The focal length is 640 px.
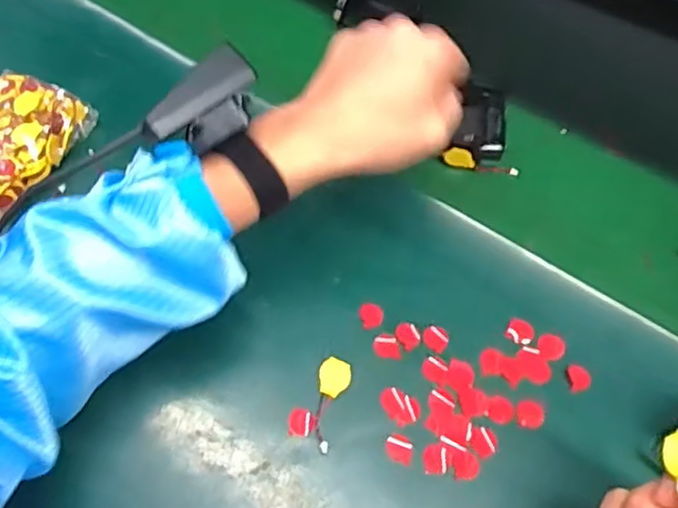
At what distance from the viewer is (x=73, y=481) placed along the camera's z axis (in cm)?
38.5

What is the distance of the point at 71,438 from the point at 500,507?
0.851ft

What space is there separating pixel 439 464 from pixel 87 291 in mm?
241

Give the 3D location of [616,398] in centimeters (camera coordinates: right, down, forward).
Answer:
(16.9, 8.6, 45.7)

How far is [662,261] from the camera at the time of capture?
52.0cm

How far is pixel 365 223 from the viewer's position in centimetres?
48.2

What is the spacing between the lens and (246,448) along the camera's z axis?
417 millimetres

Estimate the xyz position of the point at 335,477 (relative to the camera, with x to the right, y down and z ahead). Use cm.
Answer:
(-0.6, 13.3, 41.8)

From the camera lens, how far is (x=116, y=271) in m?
0.324

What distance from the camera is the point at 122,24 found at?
525 mm

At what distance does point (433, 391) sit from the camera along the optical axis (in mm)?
444

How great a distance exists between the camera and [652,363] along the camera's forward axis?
0.471 metres

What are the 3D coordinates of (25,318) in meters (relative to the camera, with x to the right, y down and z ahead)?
(-0.156, 0.032, 0.302)

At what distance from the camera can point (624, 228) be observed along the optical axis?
0.526m

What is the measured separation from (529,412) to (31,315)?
309 mm

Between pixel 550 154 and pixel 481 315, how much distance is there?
0.149 metres

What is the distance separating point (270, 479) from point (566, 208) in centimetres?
30.1

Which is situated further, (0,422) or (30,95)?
(30,95)

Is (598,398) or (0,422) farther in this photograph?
(598,398)

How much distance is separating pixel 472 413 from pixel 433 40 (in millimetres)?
234

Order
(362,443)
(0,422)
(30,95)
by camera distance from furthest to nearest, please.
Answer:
(30,95)
(362,443)
(0,422)

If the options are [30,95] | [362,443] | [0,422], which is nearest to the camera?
[0,422]
